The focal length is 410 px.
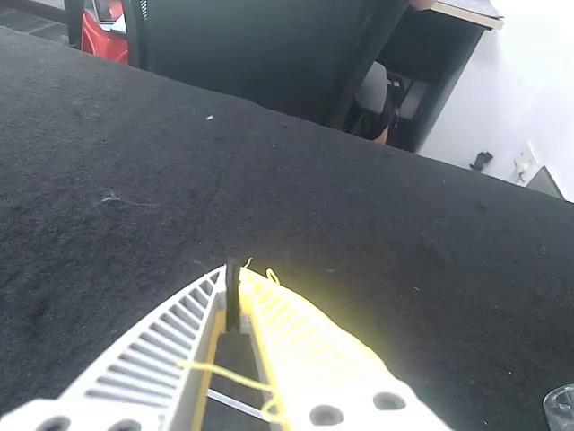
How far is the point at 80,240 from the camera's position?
304 mm

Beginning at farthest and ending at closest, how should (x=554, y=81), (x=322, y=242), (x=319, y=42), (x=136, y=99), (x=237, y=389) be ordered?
1. (x=554, y=81)
2. (x=319, y=42)
3. (x=136, y=99)
4. (x=322, y=242)
5. (x=237, y=389)

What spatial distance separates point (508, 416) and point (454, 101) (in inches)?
68.89

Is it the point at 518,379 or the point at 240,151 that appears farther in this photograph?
the point at 240,151

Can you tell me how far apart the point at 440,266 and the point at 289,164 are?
7.16 inches

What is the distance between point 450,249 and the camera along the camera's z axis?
1.246 ft

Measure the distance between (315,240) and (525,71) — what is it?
5.253 feet

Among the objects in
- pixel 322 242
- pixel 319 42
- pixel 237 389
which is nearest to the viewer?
pixel 237 389

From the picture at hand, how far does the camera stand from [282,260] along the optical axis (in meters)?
0.324

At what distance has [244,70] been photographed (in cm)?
80.8

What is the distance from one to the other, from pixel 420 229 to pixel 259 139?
0.202 metres

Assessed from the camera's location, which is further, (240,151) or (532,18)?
(532,18)

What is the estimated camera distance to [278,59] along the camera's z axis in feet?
2.555

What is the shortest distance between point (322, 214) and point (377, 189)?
3.35 inches

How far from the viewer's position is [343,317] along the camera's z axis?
0.294 metres

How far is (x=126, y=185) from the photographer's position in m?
0.361

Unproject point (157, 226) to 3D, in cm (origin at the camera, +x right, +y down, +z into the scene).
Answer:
(-9.7, 1.1, 32.8)

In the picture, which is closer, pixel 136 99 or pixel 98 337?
pixel 98 337

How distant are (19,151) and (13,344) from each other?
0.203m

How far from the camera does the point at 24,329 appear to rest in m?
0.245

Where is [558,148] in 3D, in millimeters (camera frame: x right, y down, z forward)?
(960, -219, 1399)

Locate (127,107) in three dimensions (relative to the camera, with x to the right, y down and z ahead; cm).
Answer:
(-17.3, -12.1, 47.0)

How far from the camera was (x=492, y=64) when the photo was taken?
163.3cm
